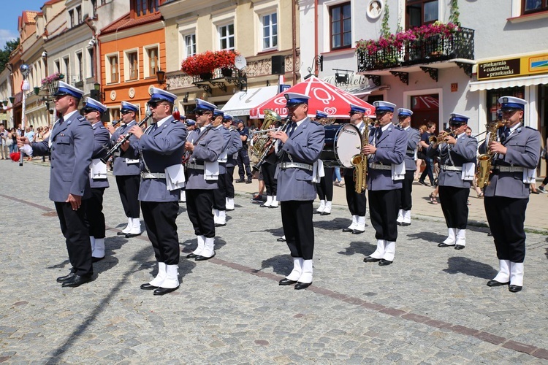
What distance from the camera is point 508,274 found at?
19.5 ft

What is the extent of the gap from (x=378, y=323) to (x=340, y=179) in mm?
11577

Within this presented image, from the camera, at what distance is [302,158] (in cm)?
579

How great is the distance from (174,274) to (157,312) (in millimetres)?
740

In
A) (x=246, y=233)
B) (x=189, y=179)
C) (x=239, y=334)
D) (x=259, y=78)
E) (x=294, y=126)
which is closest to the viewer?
(x=239, y=334)

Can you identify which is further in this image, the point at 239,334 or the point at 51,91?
the point at 51,91

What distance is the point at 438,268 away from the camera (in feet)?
22.2

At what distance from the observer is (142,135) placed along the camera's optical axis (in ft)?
18.4

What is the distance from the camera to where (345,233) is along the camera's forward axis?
908 cm

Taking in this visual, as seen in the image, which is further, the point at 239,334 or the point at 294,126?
the point at 294,126

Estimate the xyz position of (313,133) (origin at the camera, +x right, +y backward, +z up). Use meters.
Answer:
(0.41, -5.84, 0.50)

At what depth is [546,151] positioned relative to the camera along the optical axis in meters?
14.1

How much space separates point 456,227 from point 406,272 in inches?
74.5

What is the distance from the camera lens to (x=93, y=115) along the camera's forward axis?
775cm

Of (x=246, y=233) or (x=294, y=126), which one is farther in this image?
(x=246, y=233)

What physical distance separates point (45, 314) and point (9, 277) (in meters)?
1.55

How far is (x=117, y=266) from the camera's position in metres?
6.84

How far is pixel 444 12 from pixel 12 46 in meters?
73.5

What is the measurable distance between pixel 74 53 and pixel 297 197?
34200 mm

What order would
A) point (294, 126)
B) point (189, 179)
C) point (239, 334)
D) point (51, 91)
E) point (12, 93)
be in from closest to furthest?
1. point (239, 334)
2. point (294, 126)
3. point (189, 179)
4. point (51, 91)
5. point (12, 93)

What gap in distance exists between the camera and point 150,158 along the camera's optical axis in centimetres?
579

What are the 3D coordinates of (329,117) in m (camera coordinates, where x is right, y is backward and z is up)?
(1.03, -10.65, 1.21)

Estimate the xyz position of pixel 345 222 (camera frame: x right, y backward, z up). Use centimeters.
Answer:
(128, -1026, -72)
